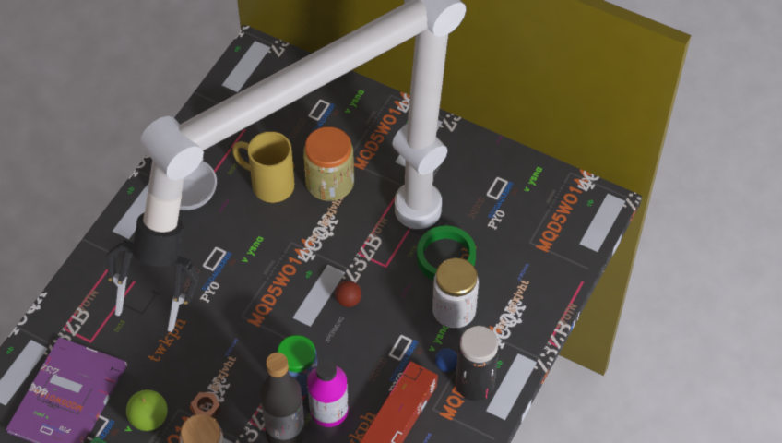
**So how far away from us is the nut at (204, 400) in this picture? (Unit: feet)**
8.1

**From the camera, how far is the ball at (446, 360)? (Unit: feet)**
8.1

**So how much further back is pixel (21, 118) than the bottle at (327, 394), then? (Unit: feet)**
3.9

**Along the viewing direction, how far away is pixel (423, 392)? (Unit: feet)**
8.0

